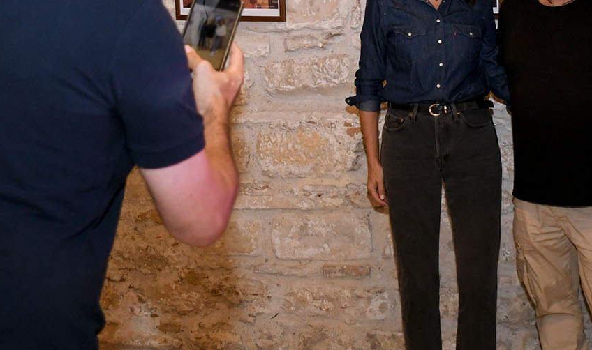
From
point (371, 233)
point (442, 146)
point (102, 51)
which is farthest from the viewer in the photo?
point (371, 233)

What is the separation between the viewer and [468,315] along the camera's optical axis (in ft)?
13.6

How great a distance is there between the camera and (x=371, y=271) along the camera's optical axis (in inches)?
189

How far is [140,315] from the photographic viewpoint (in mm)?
5239

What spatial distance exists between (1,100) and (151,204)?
12.0 ft

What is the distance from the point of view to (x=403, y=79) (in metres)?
4.09

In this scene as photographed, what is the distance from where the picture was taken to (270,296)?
4.99m

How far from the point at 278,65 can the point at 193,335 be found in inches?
50.2

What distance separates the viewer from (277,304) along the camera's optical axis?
16.3 feet

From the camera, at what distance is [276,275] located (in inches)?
195

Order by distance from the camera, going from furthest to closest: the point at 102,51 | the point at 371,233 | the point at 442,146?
the point at 371,233 → the point at 442,146 → the point at 102,51

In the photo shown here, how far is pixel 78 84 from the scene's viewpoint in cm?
150

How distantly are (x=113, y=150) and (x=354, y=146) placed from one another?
3.23 meters

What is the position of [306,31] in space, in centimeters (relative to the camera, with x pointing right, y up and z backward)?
(5, 61, -479)

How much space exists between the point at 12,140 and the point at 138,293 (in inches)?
149

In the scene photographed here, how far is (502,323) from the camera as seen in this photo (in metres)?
4.58

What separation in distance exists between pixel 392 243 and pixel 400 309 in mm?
313

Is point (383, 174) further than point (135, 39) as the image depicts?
Yes

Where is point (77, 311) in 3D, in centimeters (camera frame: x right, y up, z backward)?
(-30, -19, -163)

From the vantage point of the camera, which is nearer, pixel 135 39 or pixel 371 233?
pixel 135 39

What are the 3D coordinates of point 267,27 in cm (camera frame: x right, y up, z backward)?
(-12, 63, -486)

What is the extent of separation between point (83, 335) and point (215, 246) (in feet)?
11.0

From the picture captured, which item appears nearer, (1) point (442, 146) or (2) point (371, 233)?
(1) point (442, 146)
